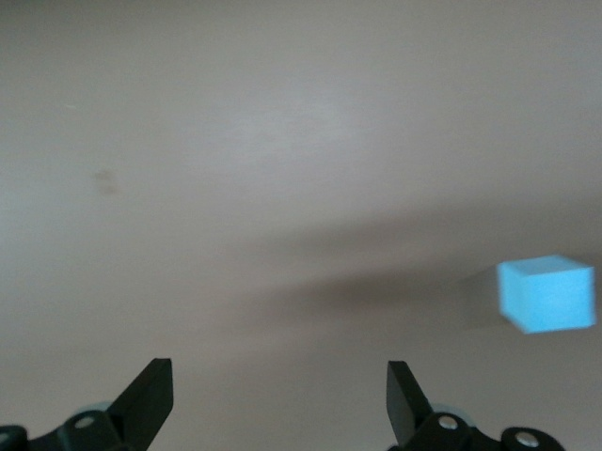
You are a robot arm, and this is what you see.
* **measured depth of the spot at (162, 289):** 17 inches
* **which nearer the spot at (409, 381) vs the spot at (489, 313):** the spot at (409, 381)
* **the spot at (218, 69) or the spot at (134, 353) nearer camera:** the spot at (218, 69)
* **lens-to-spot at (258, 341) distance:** 17 inches
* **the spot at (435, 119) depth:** 15 inches
